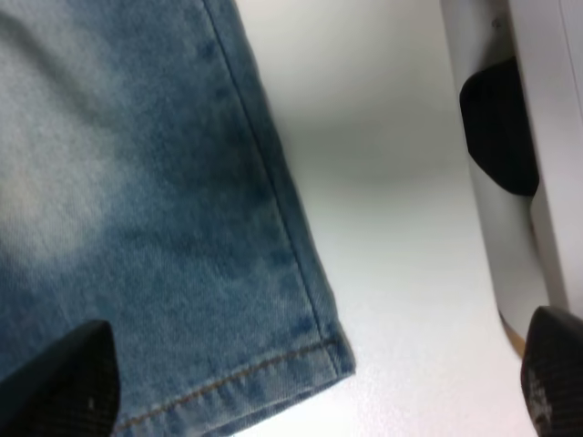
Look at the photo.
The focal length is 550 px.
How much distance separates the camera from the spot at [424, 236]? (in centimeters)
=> 18.6 cm
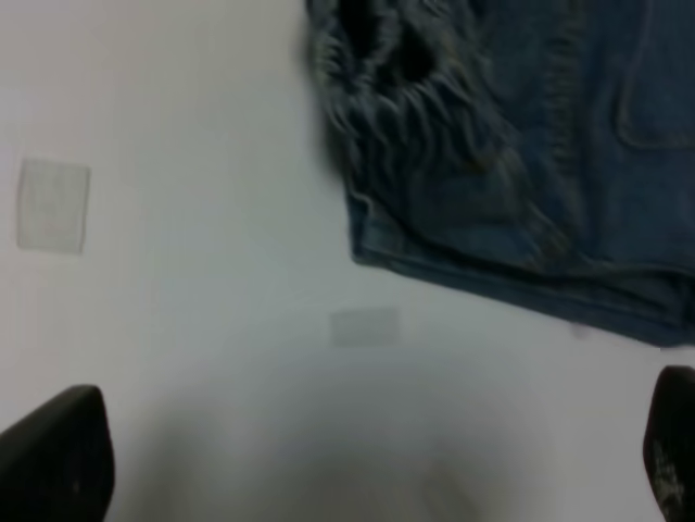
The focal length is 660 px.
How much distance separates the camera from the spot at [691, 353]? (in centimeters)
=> 23.2 cm
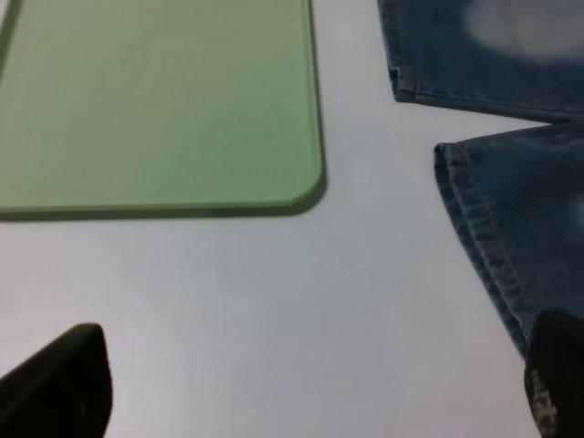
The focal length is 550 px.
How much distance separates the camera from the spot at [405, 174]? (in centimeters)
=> 38.8 cm
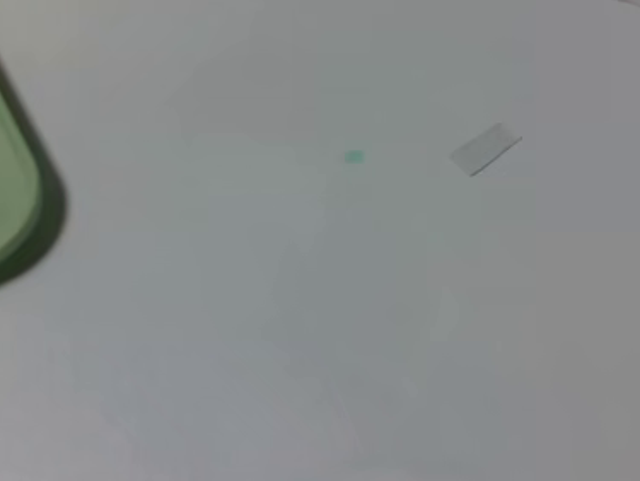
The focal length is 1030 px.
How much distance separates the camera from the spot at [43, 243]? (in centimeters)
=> 36.0 cm
